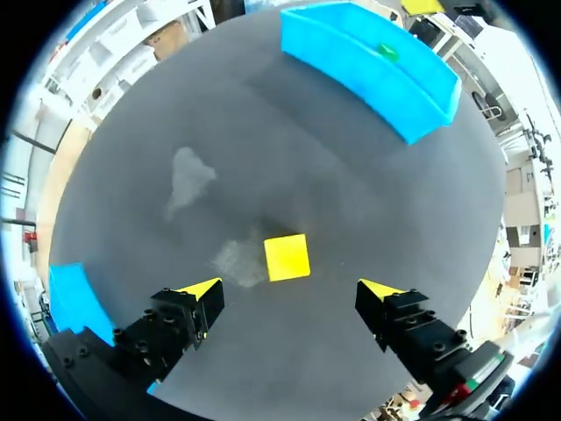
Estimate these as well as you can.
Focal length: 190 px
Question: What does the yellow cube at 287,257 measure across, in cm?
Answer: 3.1 cm

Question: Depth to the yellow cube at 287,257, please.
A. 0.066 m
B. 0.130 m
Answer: B

